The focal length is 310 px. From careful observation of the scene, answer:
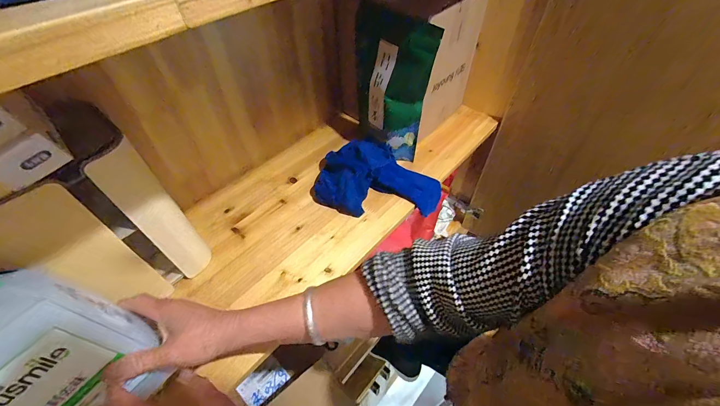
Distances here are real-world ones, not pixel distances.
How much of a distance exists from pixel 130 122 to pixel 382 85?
37.2cm

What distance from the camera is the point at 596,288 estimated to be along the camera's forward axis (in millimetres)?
186

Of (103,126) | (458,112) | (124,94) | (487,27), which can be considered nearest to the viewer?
(103,126)

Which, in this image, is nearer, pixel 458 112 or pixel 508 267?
pixel 508 267

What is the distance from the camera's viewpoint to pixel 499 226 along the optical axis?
0.909 metres

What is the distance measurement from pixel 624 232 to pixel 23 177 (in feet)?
1.498

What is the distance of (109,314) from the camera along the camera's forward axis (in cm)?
30.3

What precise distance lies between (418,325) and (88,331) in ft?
1.011

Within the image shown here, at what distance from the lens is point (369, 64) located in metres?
0.546

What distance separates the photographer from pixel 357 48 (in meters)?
0.530

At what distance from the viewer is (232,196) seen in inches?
21.98

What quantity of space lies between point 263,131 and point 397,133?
261mm

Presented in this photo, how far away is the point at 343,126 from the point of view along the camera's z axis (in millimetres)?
737

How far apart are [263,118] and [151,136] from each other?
0.197 m

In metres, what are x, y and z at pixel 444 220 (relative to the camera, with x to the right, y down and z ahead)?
(0.256, 0.054, 0.928)

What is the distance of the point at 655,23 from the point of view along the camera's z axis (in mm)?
426

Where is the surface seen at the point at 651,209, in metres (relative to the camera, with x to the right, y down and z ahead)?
(0.172, 0.004, 0.180)

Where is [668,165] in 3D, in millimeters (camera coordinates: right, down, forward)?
(194, -24, 192)

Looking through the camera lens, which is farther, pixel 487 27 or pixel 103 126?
pixel 487 27

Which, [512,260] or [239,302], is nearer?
[512,260]

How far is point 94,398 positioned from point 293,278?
23.8 centimetres

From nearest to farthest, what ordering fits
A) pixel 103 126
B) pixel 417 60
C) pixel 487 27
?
pixel 103 126
pixel 417 60
pixel 487 27

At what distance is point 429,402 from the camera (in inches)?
73.63
